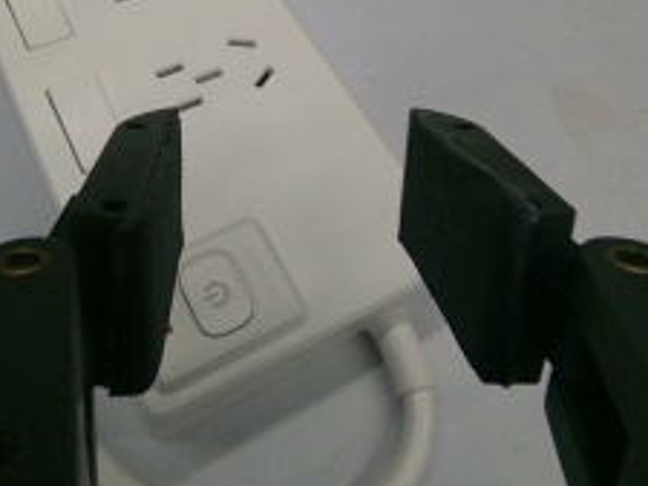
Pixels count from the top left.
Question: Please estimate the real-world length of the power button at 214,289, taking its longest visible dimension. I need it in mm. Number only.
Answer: 18

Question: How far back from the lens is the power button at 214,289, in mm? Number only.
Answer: 143

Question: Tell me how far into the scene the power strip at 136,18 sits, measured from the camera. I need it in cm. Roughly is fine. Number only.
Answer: 18

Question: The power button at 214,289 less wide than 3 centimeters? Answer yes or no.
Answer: Yes

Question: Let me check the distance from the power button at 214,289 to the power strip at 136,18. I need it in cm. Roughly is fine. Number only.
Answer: 9

